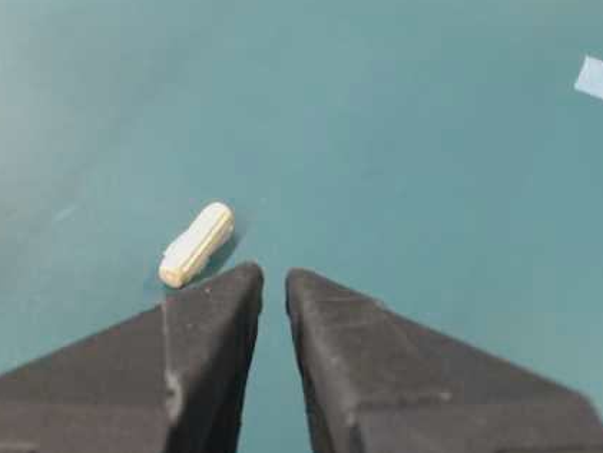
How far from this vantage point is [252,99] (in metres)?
0.27

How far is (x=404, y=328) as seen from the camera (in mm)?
115

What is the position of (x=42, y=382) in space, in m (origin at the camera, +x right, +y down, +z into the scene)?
(-0.027, 0.016, 0.095)

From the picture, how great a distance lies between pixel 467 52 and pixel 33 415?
0.24m

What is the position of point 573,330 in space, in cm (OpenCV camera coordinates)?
(7.1, 2.7, 24.4)

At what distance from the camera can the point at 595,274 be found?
257mm

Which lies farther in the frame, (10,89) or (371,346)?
(10,89)

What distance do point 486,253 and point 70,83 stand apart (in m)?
0.12

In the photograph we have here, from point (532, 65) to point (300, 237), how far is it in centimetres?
11.0

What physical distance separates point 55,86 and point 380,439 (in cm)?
19.6

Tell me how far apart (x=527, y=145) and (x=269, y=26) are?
0.284 ft

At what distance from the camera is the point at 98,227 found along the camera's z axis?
9.18 inches

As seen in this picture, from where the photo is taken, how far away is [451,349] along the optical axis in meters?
0.11

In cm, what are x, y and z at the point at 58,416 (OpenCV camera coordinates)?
(-2.3, 1.8, 8.6)

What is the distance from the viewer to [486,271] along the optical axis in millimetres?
250

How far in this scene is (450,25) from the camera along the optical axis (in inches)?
12.06

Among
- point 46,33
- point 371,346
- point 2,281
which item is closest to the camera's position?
point 371,346

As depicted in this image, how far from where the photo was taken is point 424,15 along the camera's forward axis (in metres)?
0.31

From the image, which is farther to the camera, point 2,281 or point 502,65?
point 502,65

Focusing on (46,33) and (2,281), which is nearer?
(2,281)

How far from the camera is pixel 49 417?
86mm

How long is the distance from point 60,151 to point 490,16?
152 millimetres

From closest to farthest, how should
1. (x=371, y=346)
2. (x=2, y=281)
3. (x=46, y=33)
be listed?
(x=371, y=346) → (x=2, y=281) → (x=46, y=33)
